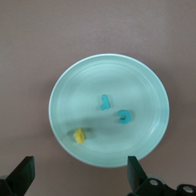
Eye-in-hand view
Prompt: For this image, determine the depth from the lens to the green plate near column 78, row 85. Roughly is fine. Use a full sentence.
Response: The camera sees the green plate near column 78, row 85 at a depth of 264 mm.

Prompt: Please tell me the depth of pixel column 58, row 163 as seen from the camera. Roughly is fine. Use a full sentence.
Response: In camera coordinates, pixel column 58, row 163 has a depth of 311 mm.

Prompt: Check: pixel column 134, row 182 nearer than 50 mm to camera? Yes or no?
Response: No.

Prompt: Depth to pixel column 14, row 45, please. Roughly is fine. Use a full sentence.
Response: From the viewpoint of this photo, pixel column 14, row 45 is 262 mm away.

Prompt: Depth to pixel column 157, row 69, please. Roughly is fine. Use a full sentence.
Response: In this image, the depth of pixel column 157, row 69 is roughly 262 mm.

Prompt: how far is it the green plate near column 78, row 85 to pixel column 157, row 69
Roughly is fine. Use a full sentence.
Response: The real-world distance between the green plate near column 78, row 85 and pixel column 157, row 69 is approximately 132 mm.

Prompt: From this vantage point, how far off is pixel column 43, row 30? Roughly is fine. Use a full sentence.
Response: The distance between the lens and pixel column 43, row 30 is 254 mm.

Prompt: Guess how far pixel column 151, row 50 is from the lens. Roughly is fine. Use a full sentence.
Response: Pixel column 151, row 50 has a depth from the camera of 256 mm.

